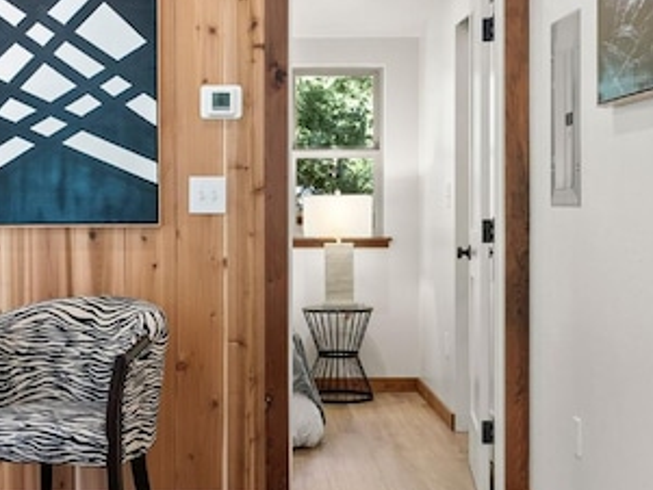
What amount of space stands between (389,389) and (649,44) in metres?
4.89

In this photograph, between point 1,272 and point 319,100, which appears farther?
point 319,100

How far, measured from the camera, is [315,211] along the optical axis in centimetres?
750

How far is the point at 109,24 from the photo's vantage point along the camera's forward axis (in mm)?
4479

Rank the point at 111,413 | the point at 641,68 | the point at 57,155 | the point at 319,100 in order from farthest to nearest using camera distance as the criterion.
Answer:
the point at 319,100 > the point at 57,155 > the point at 111,413 > the point at 641,68

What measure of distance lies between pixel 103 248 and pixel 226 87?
74 centimetres

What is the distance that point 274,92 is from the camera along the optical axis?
4.55 metres

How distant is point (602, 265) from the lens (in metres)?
3.67

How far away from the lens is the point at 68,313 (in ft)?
14.1

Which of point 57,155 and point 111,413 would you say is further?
point 57,155

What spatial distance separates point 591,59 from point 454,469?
227 cm

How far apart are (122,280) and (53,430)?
0.82 m

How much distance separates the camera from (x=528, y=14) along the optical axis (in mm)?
4609

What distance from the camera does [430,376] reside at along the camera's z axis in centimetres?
734

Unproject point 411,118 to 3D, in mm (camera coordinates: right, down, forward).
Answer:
(528, -799, 7936)

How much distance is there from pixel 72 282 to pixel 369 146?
3763mm

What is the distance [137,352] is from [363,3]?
3863 mm

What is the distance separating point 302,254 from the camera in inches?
307

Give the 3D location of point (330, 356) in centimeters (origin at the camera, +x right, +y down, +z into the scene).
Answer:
(2, 68, 763)

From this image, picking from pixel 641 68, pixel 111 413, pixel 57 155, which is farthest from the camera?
pixel 57 155

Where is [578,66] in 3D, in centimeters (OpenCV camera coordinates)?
(77, -55, 392)

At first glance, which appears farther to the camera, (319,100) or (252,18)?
(319,100)

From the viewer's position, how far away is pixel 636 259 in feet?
11.0
